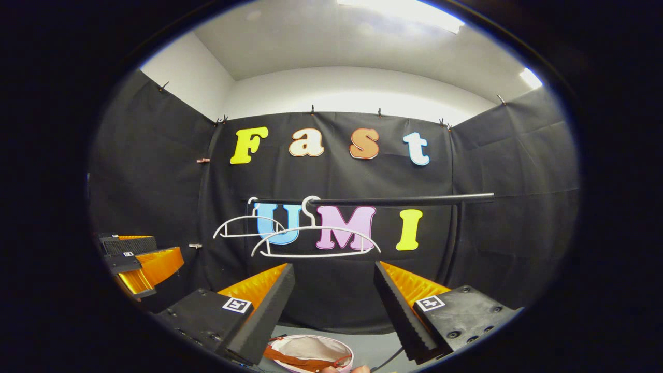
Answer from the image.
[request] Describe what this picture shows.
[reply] A fisheye view shows gripper jaws with orange inner surfaces in front of white hangers on a dark rail, with colourful letters on a black cloth backdrop.
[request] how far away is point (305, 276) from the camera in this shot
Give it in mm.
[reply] 922 mm
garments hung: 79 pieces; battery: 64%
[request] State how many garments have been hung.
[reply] 79 pieces have been hung.
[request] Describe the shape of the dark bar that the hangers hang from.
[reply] It is a long, straight, thin rod.
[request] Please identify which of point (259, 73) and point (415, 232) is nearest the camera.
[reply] point (415, 232)
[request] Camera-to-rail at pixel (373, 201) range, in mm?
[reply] 338 mm
